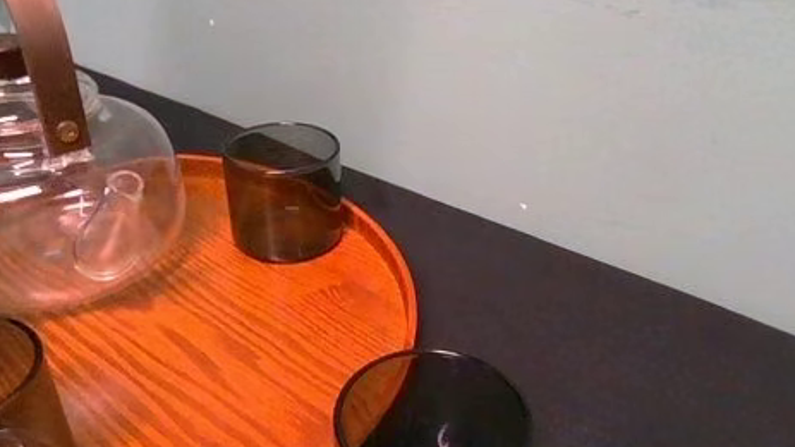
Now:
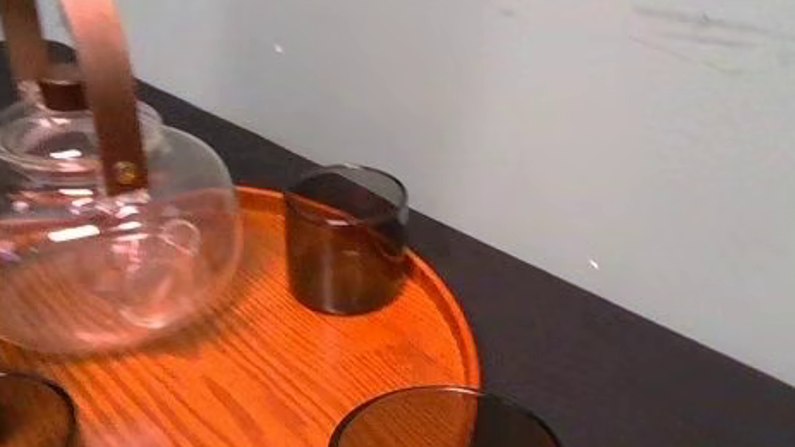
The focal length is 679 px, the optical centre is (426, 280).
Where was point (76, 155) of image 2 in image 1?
[16, 120]
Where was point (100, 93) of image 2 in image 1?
[36, 55]
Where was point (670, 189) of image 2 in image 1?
[584, 127]
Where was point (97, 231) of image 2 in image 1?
[42, 190]
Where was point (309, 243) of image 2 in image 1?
[251, 201]
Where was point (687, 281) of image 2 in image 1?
[606, 211]
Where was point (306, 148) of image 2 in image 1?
[244, 118]
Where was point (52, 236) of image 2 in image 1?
out of view
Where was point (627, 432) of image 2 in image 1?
[555, 346]
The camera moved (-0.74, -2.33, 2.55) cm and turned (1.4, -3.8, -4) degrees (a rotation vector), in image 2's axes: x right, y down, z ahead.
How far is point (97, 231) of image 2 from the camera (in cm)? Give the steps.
In image 1: (42, 190)
Lens distortion: small
Without the rotation = (42, 190) rotated by (-1.4, 3.8, 4) degrees = (107, 186)
Disparity in y = 186 - 231 = -45 px
Pixels from centre = 186 - 280 = -94 px
Depth = (focal length * move down - pixels from centre * move ahead) / disparity = (679 * (-2.33) - (-94) * 2.55) / (-45) = (-1582.07 - (-239.7)) / (-45) = -1342.37 / (-45) = 29.8 cm
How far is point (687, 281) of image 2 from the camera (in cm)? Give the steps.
In image 1: (606, 211)
Lens distortion: small
Without the rotation = (606, 211) rotated by (-1.4, 3.8, 4) degrees = (659, 241)
Disparity in y = 241 - 281 = -40 px
Pixels from centre = 241 - 280 = -39 px
Depth = (focal length * move down - pixels from centre * move ahead) / disparity = (679 * (-2.33) - (-39) * 2.55) / (-40) = (-1582.07 - (-99.45)) / (-40) = -1482.62 / (-40) = 37.1 cm
